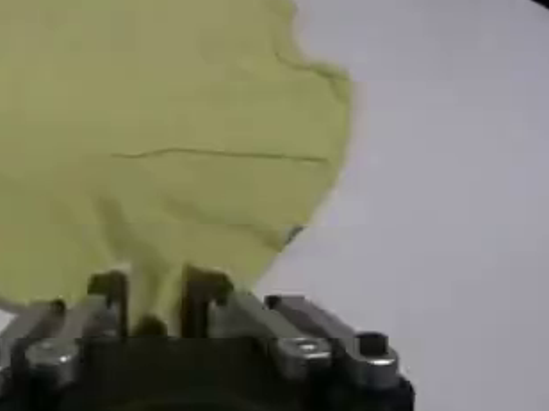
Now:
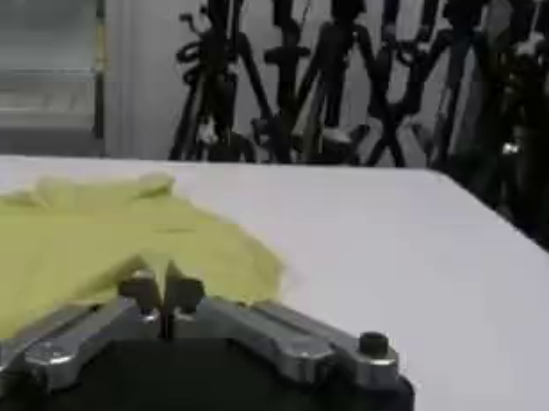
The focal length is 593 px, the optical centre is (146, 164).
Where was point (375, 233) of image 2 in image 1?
[403, 16]
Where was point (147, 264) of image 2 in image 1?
[168, 36]
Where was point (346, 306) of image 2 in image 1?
[381, 74]
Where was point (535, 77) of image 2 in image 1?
out of view
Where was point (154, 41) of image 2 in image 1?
out of view
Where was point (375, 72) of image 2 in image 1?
out of view
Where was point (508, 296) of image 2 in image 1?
[547, 66]
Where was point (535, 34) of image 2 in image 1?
out of view
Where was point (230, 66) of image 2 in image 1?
out of view
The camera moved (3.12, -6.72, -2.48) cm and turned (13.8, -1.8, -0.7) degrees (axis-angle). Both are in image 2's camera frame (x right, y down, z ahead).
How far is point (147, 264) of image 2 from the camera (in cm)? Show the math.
Same point in image 1: (168, 36)
Lens distortion: small
Corrected for the turn = (168, 36) rotated by (-13.8, 1.8, 0.7) degrees = (187, 181)
Parallax in y = 181 - 264 = -83 px
Pixels from centre = 181 - 164 = 17 px
Depth = (focal length * move down - pixels from centre * move ahead) / parallax = (593 * (-6.72) - 17 * (-2.48)) / (-83) = (-3984.96 - (-42.16)) / (-83) = -3942.8 / (-83) = 47.5 cm
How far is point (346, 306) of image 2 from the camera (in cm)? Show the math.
Same point in image 1: (381, 74)
Lens distortion: small
Corrected for the turn = (381, 74) rotated by (-13.8, 1.8, 0.7) degrees = (401, 220)
Parallax in y = 220 - 306 = -86 px
Pixels from centre = 220 - 164 = 56 px
Depth = (focal length * move down - pixels from centre * move ahead) / parallax = (593 * (-6.72) - 56 * (-2.48)) / (-86) = (-3984.96 - (-138.88)) / (-86) = -3846.08 / (-86) = 44.7 cm
